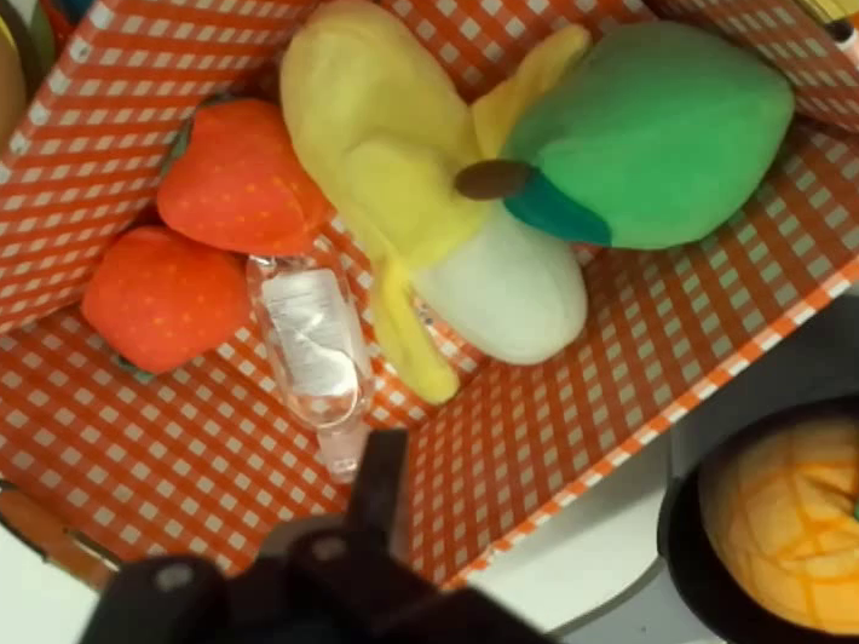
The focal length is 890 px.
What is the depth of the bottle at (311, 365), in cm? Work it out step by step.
Actual size ≈ 3.7 cm
Edges: (274, 378), (365, 348)
Apparent size = √((365 - 274)² + (378 - 348)²) = 96 px
Distance from the camera = focal length × actual size / apparent size = 890 × 3.7 / 96 = 34.3 cm
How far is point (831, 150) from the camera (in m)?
0.24
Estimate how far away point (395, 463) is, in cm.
14.1
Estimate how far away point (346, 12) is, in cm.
26.0
